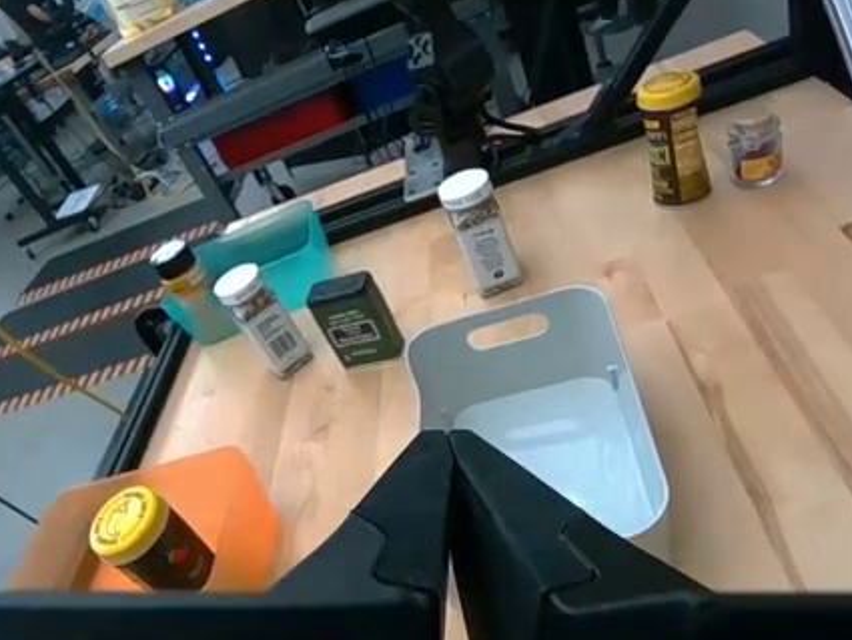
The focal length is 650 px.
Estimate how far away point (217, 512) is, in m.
0.51
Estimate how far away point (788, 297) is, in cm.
45.7
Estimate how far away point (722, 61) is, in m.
0.72
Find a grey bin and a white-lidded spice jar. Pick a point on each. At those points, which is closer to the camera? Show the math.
Grey bin: pixel (540, 392), depth ≈ 48.6 cm
White-lidded spice jar: pixel (468, 199), depth ≈ 53.8 cm
Depths: 48.6 < 53.8
Answer: grey bin
